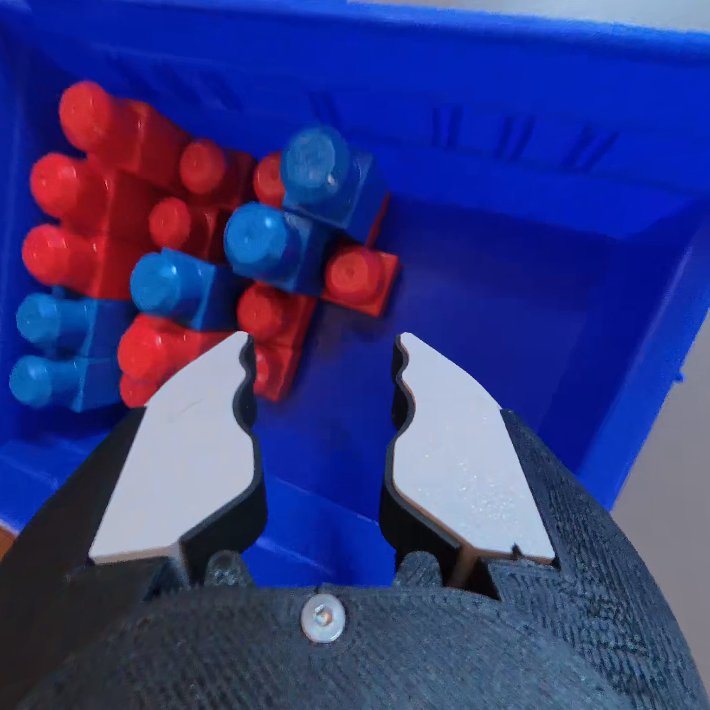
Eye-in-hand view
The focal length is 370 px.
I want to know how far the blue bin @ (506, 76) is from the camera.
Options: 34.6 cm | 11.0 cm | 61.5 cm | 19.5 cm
11.0 cm
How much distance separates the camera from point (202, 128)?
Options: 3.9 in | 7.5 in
7.5 in
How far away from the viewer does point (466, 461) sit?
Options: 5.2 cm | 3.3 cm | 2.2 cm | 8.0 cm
8.0 cm
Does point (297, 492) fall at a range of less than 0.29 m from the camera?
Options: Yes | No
Yes
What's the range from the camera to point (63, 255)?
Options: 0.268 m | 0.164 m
0.164 m
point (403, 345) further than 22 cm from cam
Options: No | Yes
No
